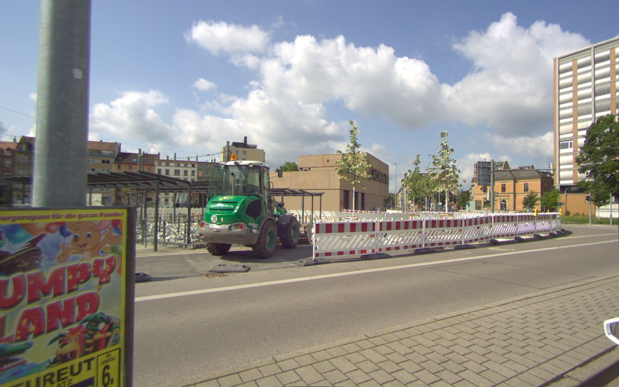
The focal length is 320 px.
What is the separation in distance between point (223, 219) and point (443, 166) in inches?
618

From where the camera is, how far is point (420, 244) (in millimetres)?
10651

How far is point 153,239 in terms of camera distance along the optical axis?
11.2 meters

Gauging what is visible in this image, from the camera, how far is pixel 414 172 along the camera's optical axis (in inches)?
991

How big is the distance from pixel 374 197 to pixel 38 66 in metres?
41.4

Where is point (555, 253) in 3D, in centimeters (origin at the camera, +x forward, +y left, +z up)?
(935, -718, -164)

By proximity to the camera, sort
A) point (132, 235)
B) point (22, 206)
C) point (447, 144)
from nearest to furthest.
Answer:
point (22, 206)
point (132, 235)
point (447, 144)

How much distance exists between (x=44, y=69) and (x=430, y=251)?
414 inches

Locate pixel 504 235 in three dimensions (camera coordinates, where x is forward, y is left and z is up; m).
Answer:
(14.02, -8.51, -1.70)

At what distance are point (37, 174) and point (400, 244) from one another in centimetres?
983

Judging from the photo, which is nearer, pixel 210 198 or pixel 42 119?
pixel 42 119

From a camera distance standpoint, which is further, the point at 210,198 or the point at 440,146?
the point at 440,146

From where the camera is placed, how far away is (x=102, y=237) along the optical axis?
6101 millimetres

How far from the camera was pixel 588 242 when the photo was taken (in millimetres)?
12589

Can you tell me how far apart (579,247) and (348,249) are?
8.27 meters

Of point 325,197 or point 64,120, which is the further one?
point 325,197

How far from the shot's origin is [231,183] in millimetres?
8921

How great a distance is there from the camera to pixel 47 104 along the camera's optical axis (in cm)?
126

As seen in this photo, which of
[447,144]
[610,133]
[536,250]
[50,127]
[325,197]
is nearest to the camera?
[50,127]

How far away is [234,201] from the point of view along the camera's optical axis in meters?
8.40

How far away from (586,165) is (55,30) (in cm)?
6671

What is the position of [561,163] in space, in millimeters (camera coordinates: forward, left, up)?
(77617, -60978, 7662)

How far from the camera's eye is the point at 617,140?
46.9m
